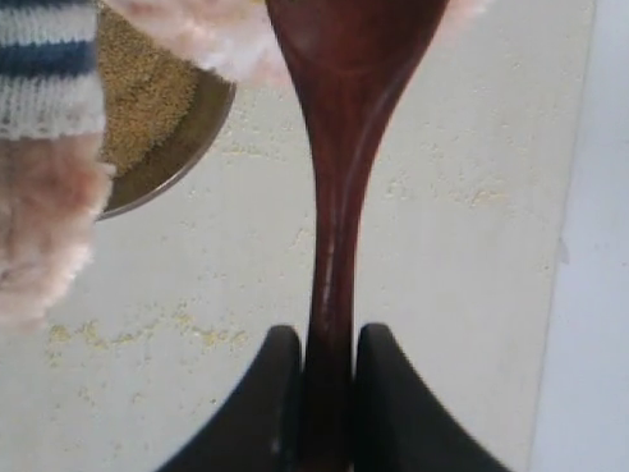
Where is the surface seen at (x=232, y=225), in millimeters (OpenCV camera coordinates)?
(-46, -6, 356)

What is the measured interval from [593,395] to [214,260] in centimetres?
39.6

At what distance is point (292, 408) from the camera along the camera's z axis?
0.313 feet

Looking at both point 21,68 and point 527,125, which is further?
point 527,125

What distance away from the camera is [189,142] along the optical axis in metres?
0.26

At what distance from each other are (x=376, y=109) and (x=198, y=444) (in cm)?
6.0

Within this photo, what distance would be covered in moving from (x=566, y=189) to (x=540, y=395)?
0.21 meters

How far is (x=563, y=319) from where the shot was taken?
58.1 centimetres

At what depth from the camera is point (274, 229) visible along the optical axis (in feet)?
1.23

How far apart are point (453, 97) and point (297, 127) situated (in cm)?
13.0

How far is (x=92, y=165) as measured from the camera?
130 millimetres

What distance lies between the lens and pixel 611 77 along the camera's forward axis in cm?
49.2

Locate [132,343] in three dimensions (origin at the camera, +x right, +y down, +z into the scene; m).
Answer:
(-0.097, 0.057, 0.343)

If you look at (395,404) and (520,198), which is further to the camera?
(520,198)

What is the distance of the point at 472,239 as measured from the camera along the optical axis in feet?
1.61

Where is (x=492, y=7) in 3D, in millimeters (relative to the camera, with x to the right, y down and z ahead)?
(123, -158, 426)

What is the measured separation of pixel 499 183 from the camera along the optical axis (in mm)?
489

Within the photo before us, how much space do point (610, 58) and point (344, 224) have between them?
466 mm

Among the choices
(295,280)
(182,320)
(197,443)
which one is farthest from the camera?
(295,280)

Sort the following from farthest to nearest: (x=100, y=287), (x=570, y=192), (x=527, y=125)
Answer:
(x=570, y=192) → (x=527, y=125) → (x=100, y=287)

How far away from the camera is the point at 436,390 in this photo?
1.705ft

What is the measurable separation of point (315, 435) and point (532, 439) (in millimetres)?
601
